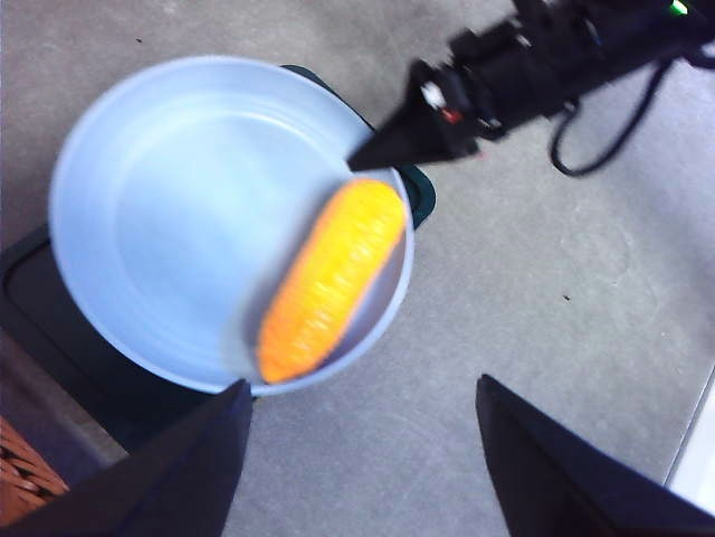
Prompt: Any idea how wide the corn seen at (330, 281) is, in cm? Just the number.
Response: 4.6

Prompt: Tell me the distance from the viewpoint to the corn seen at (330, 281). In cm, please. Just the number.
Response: 27.3

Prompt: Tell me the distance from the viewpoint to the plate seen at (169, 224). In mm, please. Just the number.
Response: 296

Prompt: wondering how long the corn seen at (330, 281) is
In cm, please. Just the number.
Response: 12.9

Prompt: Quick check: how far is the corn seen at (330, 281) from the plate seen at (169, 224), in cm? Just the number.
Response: 10.3

